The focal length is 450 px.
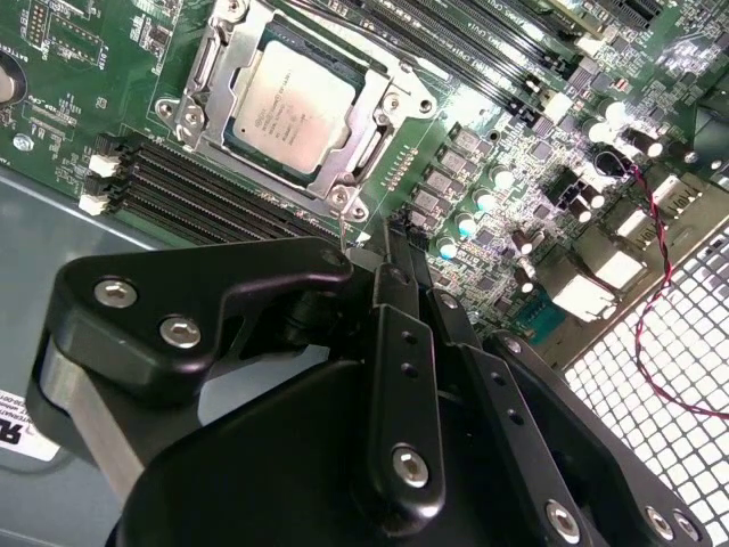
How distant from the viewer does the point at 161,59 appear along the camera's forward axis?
181mm

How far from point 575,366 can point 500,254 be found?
2.43 inches

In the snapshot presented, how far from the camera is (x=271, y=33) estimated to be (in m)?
0.170

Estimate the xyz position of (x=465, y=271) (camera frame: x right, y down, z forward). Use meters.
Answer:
(0.051, 0.000, 0.227)

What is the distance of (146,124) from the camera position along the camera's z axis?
194 mm

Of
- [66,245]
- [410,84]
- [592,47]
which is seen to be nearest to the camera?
[592,47]

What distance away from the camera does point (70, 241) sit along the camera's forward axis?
215mm

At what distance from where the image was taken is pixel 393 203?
0.209 meters

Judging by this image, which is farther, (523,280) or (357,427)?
(523,280)

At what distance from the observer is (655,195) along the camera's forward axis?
0.615 ft

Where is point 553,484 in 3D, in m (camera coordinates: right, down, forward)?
(0.031, 0.034, 0.072)

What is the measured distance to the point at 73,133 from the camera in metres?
0.197

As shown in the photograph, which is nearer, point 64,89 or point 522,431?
point 522,431

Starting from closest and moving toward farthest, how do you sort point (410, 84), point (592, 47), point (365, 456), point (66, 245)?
point (365, 456), point (592, 47), point (410, 84), point (66, 245)

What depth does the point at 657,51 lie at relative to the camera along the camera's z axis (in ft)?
0.569

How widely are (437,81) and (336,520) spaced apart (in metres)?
0.167

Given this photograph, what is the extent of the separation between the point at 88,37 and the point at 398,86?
125 mm

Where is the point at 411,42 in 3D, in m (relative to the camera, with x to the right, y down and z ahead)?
(0.019, -0.088, 0.173)

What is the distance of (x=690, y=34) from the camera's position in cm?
17.0

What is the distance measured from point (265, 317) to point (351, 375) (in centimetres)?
2.8

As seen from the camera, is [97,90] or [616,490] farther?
[97,90]

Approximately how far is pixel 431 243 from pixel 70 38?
6.87 inches

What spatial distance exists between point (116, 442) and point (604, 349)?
0.631 feet
